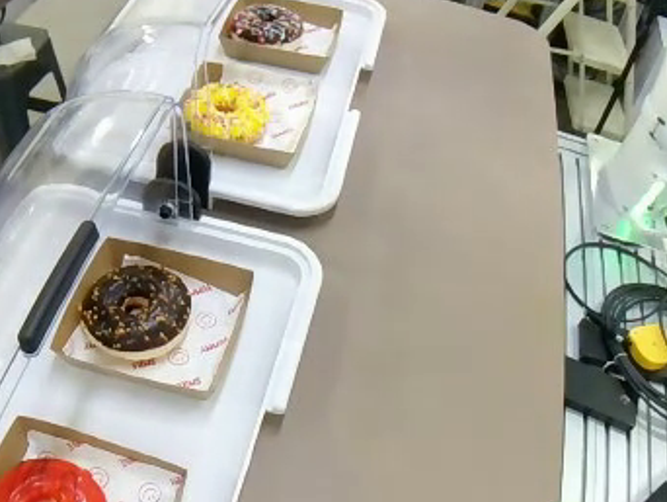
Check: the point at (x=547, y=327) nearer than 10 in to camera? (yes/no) no
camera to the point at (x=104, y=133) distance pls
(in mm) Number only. 502
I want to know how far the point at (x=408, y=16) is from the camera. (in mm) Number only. 1026
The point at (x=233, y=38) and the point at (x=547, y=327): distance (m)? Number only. 0.511
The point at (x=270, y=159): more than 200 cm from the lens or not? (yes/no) no
